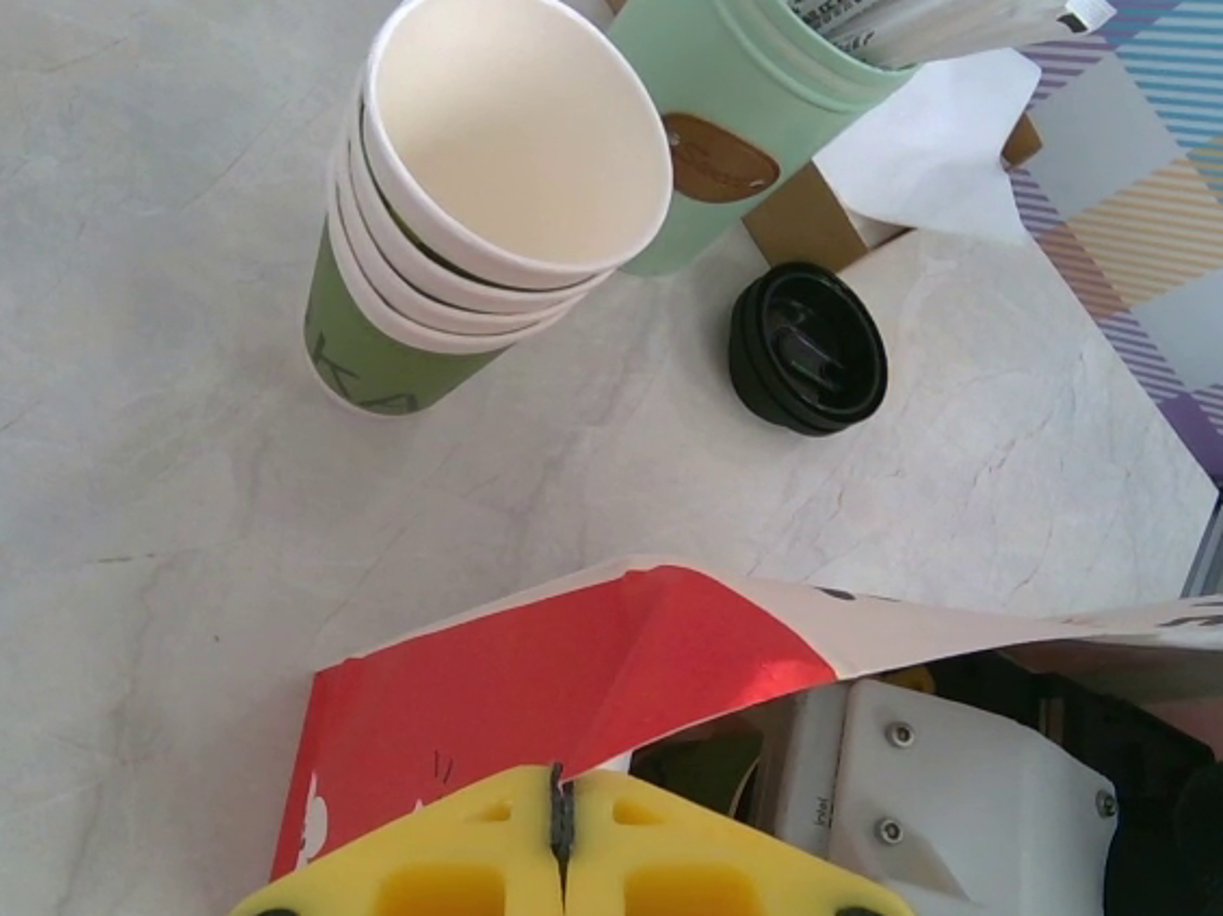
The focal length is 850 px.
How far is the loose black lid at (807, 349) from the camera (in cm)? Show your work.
Real size: about 9.0 cm
Edge pixels: (807, 263), (807, 434)
Size in pixels = 434 - 263 = 171 px
Distance from the camera = focal length * real size / size in pixels = 850 * 9.0 / 171 = 44.7 cm
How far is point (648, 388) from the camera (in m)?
0.42
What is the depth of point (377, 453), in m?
0.35
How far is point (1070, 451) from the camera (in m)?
0.56
